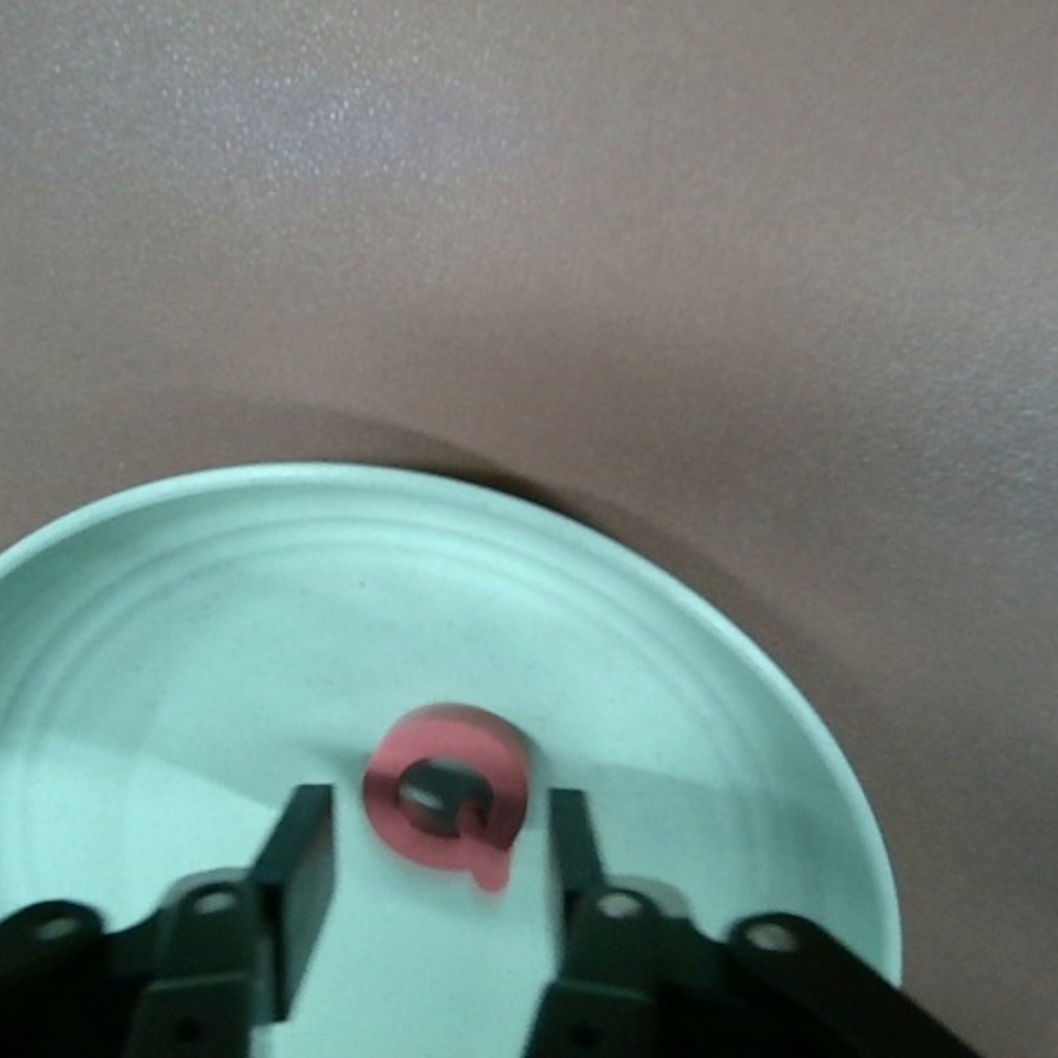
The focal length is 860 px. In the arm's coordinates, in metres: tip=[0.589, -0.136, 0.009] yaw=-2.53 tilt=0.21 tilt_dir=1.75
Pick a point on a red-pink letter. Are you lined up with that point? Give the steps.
Red-pink letter: pixel (448, 790)
Spot straight below the gripper: (439, 853)
Offset right in the image ≈ 0.001 m
Offset up in the image ≈ 0.012 m
Image right, in the arm's axes = (cos(yaw), sin(yaw)) = (cos(-2.53), sin(-2.53)) = (-0.819, -0.574)
Image up, in the arm's axes = (-sin(yaw), cos(yaw)) = (0.574, -0.819)
Move = offset right × image right + offset up × image up = 0.001 × (-0.819, -0.574) + 0.012 × (0.574, -0.819) = (0.006, -0.010) m
Target = tip + move = (0.589, -0.136) + (0.006, -0.010) = (0.595, -0.146) m
Length of the move = √(0.006² + (-0.010)²) = 0.012 m
Lined up (within 0.02 m)? 0.012 < 0.02, so yes
